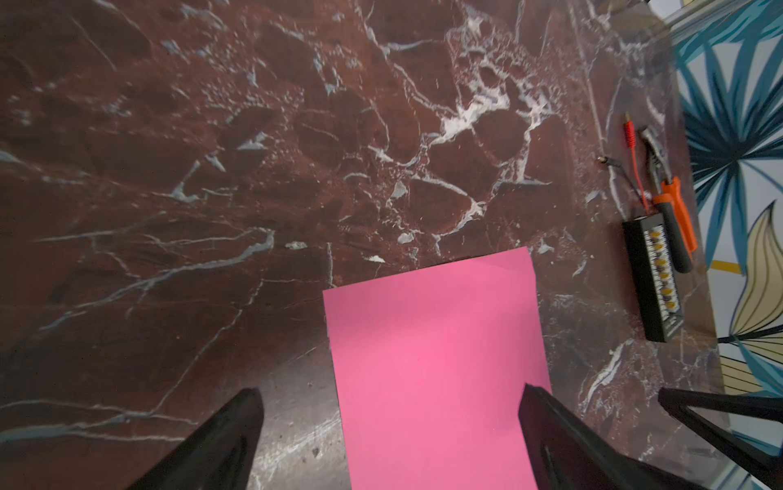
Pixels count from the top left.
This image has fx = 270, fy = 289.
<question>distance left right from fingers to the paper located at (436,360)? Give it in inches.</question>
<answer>Right: 1.3 inches.</answer>
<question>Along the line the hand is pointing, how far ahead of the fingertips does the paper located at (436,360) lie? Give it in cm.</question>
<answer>About 7.6 centimeters.</answer>
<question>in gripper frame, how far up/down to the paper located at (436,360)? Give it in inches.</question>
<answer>Down: 2.7 inches.</answer>
